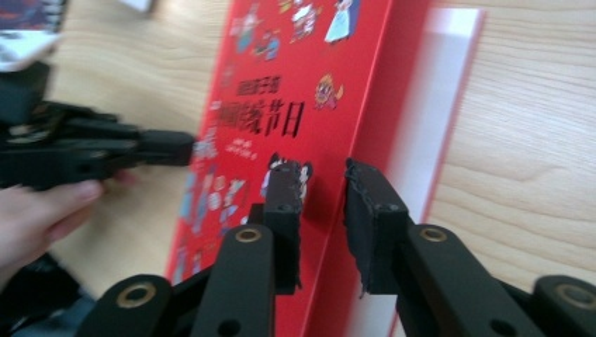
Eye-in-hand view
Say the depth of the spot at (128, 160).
219 millimetres
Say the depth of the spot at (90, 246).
313 millimetres
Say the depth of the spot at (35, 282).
428 millimetres
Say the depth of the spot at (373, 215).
72 millimetres
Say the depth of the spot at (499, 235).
163 millimetres
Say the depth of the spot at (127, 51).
308 millimetres
